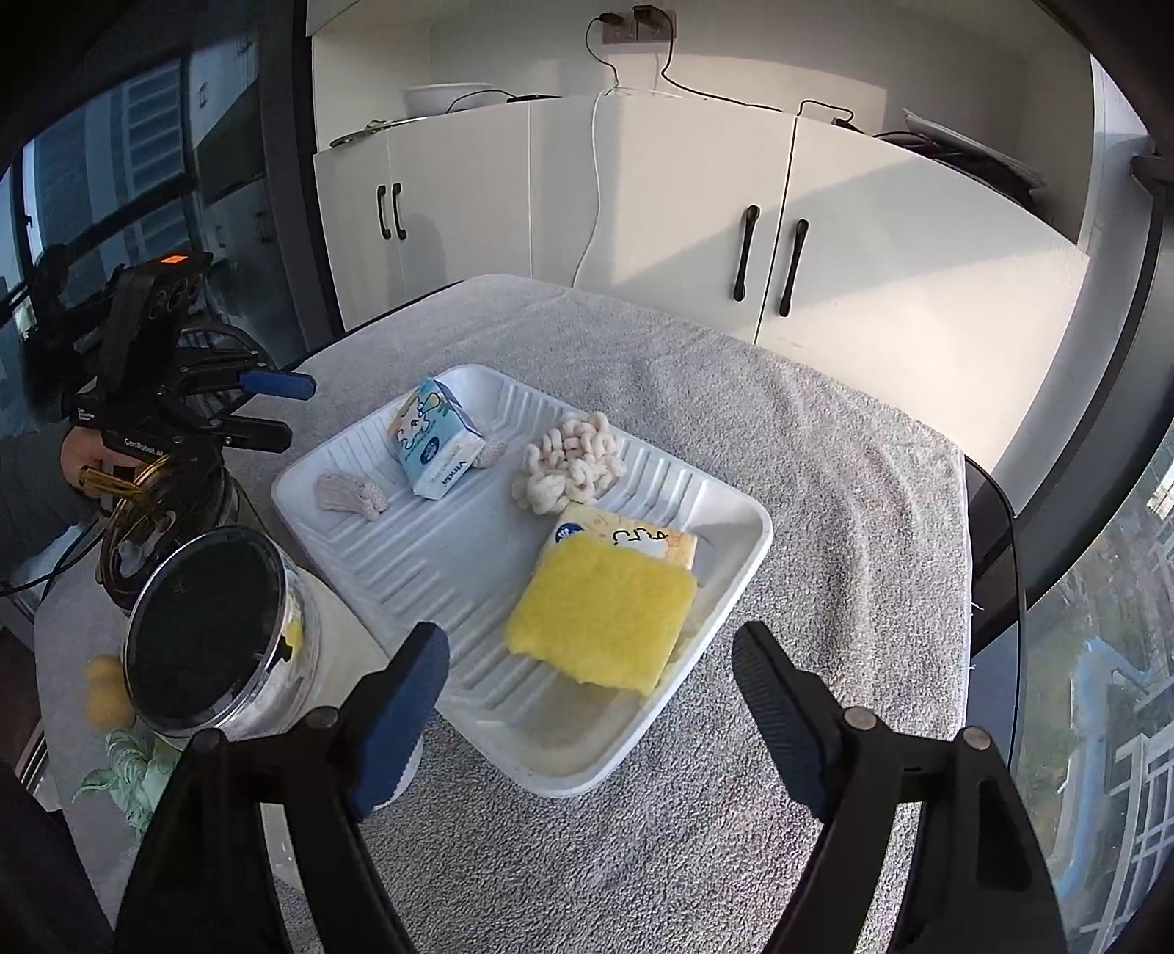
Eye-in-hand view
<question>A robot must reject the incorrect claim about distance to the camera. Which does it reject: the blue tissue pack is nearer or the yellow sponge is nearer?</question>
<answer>the blue tissue pack is nearer</answer>
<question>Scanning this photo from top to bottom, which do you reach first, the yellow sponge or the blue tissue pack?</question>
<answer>the blue tissue pack</answer>
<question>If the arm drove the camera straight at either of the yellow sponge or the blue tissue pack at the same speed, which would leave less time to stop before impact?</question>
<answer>the yellow sponge</answer>
